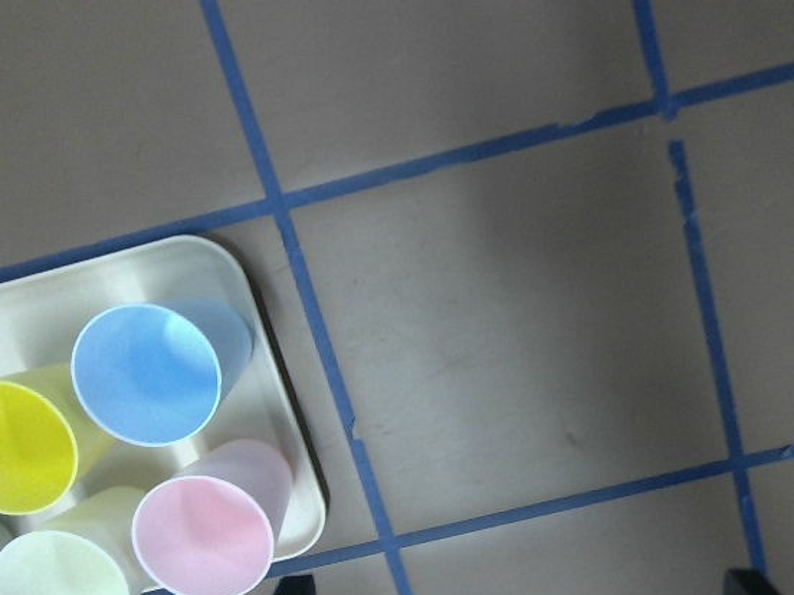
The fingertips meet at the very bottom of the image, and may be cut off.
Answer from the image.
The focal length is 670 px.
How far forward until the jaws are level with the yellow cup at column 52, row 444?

roughly 7.8 in

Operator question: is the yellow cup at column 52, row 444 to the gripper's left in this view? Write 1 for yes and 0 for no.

1

